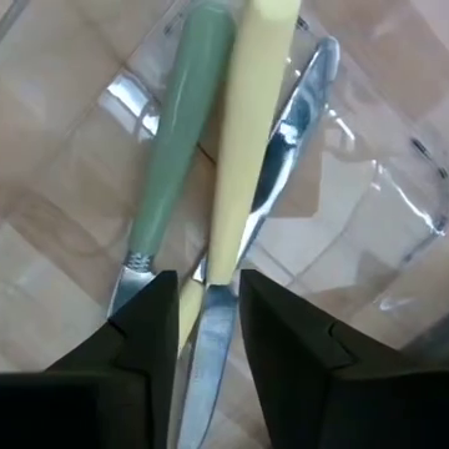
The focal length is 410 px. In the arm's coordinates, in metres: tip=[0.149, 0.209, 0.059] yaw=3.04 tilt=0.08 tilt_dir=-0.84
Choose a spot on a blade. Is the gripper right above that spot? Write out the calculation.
Blade: at (206, 289)
Spot straight below the gripper: (214, 240)
Gap right in the picture ~ -0.003 m
Gap up in the picture ~ -0.022 m
Picture right, in the arm's axes = (cos(yaw), sin(yaw)) = (cos(3.04), sin(3.04)) = (-0.995, 0.101)
Picture up, in the arm's axes = (-sin(yaw), cos(yaw)) = (-0.101, -0.995)
Move = gap right * picture right + gap up * picture up = -0.003 * (-0.995, 0.101) + (-0.022) * (-0.101, -0.995) = (0.005, 0.022) m
New position = tip + move = (0.149, 0.209) + (0.005, 0.022) = (0.154, 0.231) m
Distance to move = sqrt(0.005**2 + 0.022**2) = 0.023 m
Lined up (within 0.02 m)? 0.023 >= 0.02, so no
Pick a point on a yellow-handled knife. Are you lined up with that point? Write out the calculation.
Yellow-handled knife: at (252, 125)
Spot straight below the gripper: (214, 240)
Gap right in the picture ~ 0.011 m
Gap up in the picture ~ 0.040 m
Picture right, in the arm's axes = (cos(yaw), sin(yaw)) = (cos(3.04), sin(3.04)) = (-0.995, 0.101)
Picture up, in the arm's axes = (-sin(yaw), cos(yaw)) = (-0.101, -0.995)
Move = gap right * picture right + gap up * picture up = 0.011 * (-0.995, 0.101) + 0.040 * (-0.101, -0.995) = (-0.015, -0.039) m
New position = tip + move = (0.149, 0.209) + (-0.015, -0.039) = (0.134, 0.170) m
Distance to move = sqrt((-0.015)**2 + (-0.039)**2) = 0.042 m
Lined up (within 0.02 m)? 0.042 >= 0.02, so no
